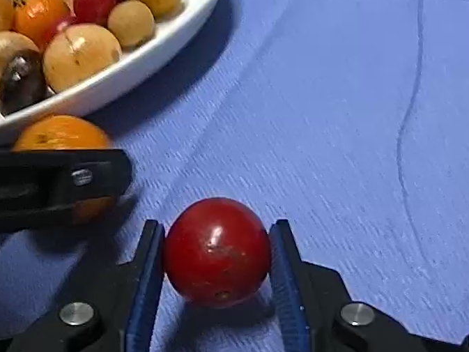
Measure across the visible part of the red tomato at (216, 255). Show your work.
Real size ≈ 3.0 cm
Opposite edges: (216, 198), (216, 307)
Size in pixels = 307 − 198 = 109 px
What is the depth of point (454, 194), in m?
0.146
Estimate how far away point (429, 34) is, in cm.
21.6
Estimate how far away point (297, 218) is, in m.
0.158
